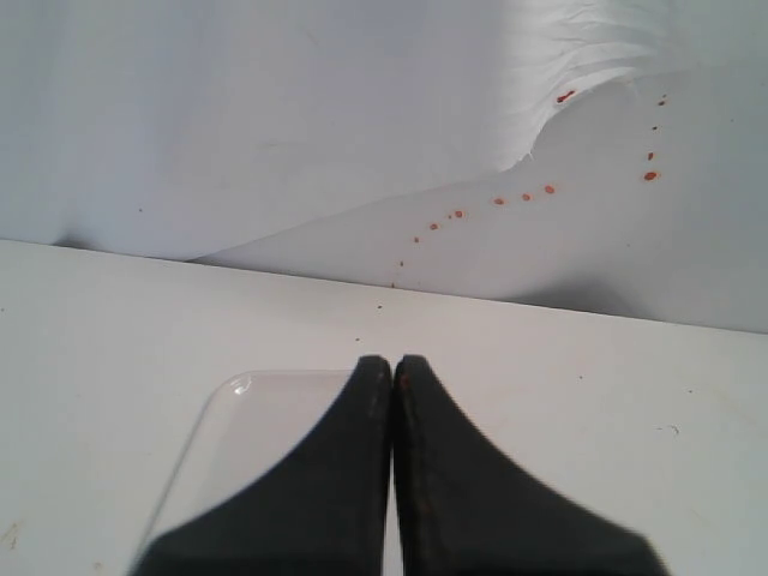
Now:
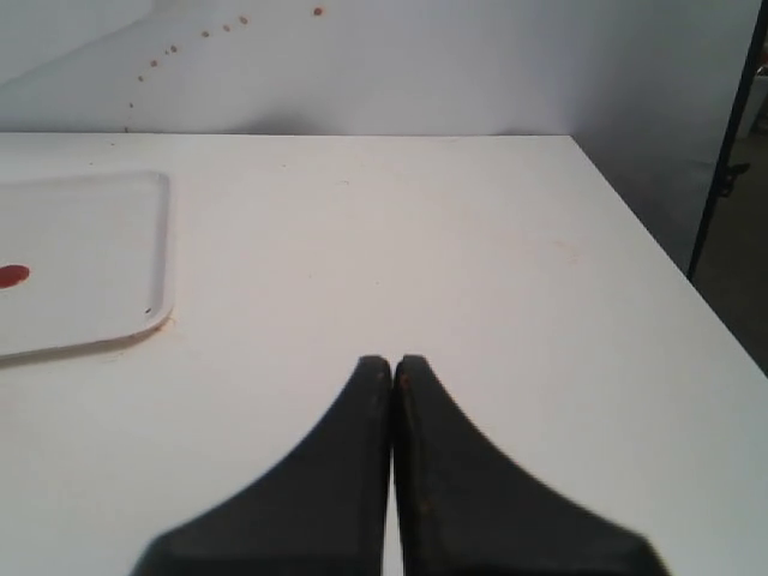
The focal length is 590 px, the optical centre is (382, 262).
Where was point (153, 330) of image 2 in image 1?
out of view
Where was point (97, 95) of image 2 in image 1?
[368, 251]
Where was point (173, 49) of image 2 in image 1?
[458, 215]
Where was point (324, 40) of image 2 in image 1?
[654, 216]
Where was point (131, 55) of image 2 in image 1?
[410, 218]
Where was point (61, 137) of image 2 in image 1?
[327, 289]
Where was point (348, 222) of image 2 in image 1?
[687, 525]
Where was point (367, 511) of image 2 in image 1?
on the gripper
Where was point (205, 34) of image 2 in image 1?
[499, 201]
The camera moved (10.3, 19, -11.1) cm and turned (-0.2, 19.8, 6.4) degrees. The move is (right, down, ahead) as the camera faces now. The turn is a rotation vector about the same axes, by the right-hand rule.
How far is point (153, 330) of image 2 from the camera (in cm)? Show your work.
Match in image 1: out of view, so can't triangulate
Estimated depth ≈ 41.3 cm
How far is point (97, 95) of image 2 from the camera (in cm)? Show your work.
Match in image 1: (368, 251)
Lens distortion: small
Corrected for the turn = (368, 251) rotated by (0.2, -19.8, -6.4) degrees = (153, 262)
Shift in y = 262 - 95 = 167 px
Pixels from centre = 262 - 262 = 0 px
Depth = (focal length × move down - pixels from centre × move ahead) / shift = (590 × 19 - 0 × (-11.1)) / 167 = (11210 - 0) / 167 = 11210 / 167 = 67.1 cm
